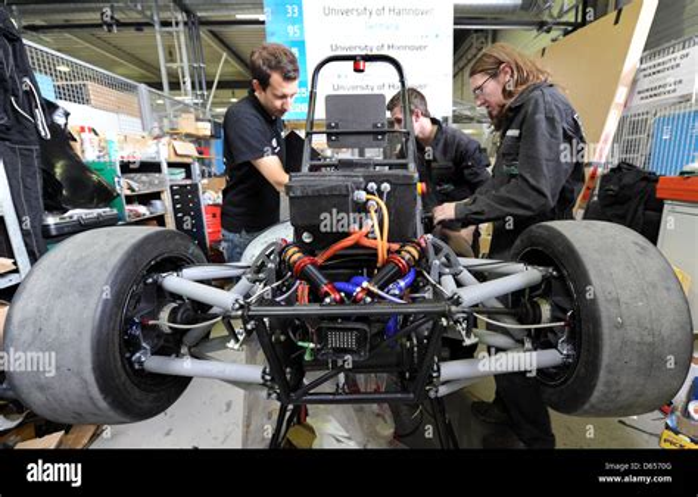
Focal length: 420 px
(1) Quick check: the person in background at (522, 202) wider than 1 m?
Solution: No
(2) Can you tell me whether the person in background at (522, 202) or the black battery box at (346, 206) is the bigger object?
Solution: It'd be the person in background.
(3) Farther one, the person in background at (522, 202) or the black racing slick tire at (94, 325)?
Solution: That would be the person in background.
(4) Checking: how far is the black battery box at (346, 206) from my camera right now? Give it in m.
Solution: 1.21 m.
